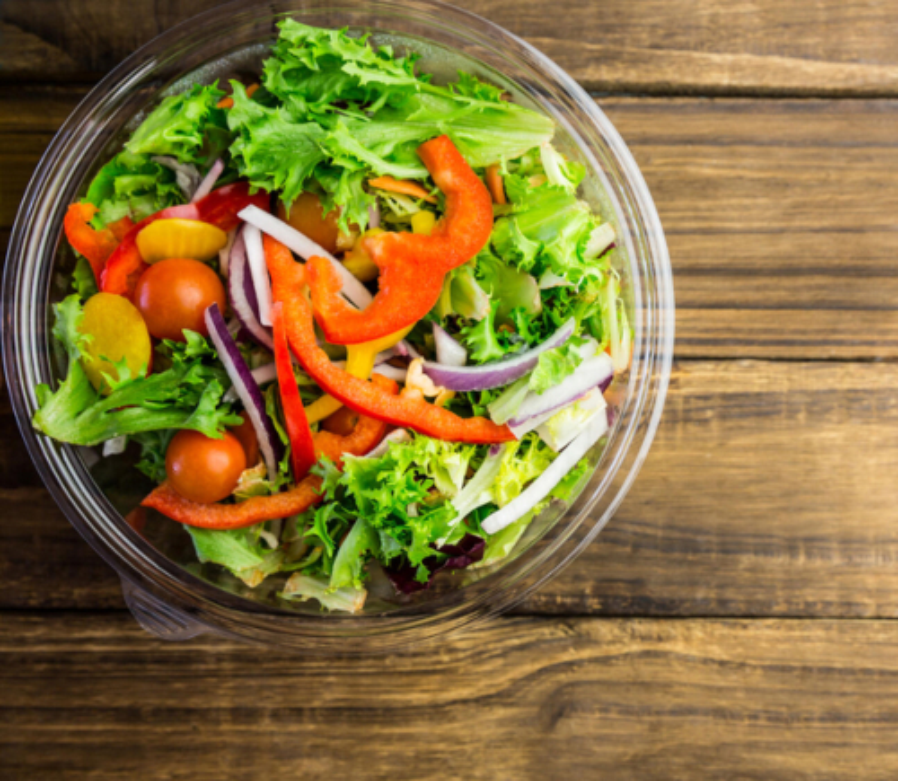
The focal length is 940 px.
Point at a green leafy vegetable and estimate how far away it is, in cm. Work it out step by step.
Position in the image: (361, 121)
Endpoints: (228, 117), (552, 124)
Size in the image = √((552 - 228)² + (124 - 117)²) = 324 px
Physical size ≈ 9.5 cm
Depth = focal length × physical size / size in the image = 940 × 9.5 / 324 = 27.6 cm
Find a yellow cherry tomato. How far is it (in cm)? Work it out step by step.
Position in the image: (114, 338)
Endpoints: (108, 392), (112, 293)
Size in the image = √((112 - 108)² + (392 - 293)²) = 99 px
Physical size ≈ 2.9 cm
Depth = focal length × physical size / size in the image = 940 × 2.9 / 99 = 27.5 cm
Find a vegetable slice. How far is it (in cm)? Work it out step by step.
Position in the image: (352, 385)
Endpoints: (266, 259), (491, 442)
Size in the image = √((491 - 266)² + (442 - 259)²) = 290 px
Physical size ≈ 8.6 cm
Depth = focal length × physical size / size in the image = 940 × 8.6 / 290 = 27.9 cm
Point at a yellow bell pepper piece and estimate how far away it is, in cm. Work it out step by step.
Position in the image: (356, 370)
Endpoints: (309, 424), (410, 325)
Size in the image = √((410 - 309)² + (424 - 325)²) = 141 px
Physical size ≈ 4.2 cm
Depth = focal length × physical size / size in the image = 940 × 4.2 / 141 = 28.0 cm
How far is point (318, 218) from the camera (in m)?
0.286
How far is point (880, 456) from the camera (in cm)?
34.0
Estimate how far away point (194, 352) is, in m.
0.279
